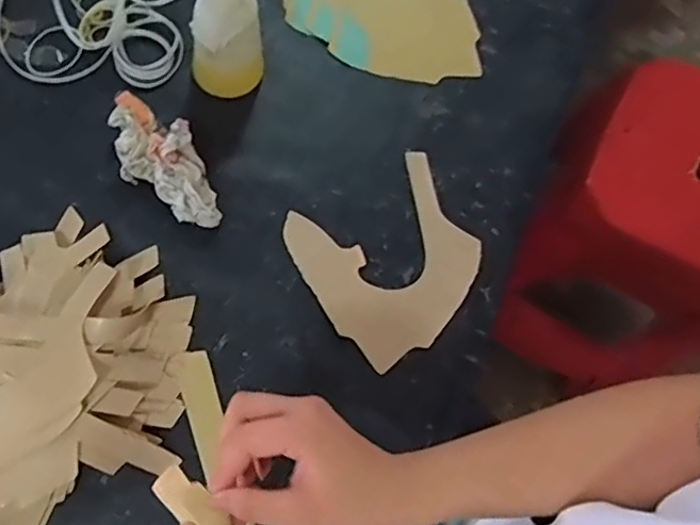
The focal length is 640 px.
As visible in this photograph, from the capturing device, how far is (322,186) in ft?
1.936

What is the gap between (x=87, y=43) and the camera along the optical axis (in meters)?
0.588

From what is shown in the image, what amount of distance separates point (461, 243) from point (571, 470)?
24.9 centimetres

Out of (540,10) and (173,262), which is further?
(540,10)

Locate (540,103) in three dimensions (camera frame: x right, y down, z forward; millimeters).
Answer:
(181, -155, 658)

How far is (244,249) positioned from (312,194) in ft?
0.276

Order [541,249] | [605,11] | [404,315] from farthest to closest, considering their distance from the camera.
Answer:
[605,11] → [541,249] → [404,315]

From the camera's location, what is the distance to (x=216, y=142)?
22.57 inches

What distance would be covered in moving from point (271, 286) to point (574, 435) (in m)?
0.264

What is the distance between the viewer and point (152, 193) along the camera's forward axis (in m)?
0.548

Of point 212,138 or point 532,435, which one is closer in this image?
point 532,435

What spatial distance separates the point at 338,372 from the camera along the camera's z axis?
1.771 ft

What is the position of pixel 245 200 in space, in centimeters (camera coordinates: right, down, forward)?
(-9.5, -5.6, 56.7)

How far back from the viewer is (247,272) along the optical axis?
548 mm

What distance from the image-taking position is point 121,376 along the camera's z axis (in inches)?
18.66

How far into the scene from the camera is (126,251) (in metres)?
0.531

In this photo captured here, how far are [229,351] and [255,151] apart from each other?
189 millimetres

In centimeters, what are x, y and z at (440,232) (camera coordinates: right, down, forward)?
(7.7, -2.7, 58.8)

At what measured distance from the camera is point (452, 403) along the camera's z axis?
542 mm

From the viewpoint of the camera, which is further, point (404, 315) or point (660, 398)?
point (404, 315)

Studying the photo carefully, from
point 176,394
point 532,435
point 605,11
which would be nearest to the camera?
point 532,435

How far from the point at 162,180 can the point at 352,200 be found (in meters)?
0.172

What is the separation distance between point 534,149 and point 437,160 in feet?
0.337
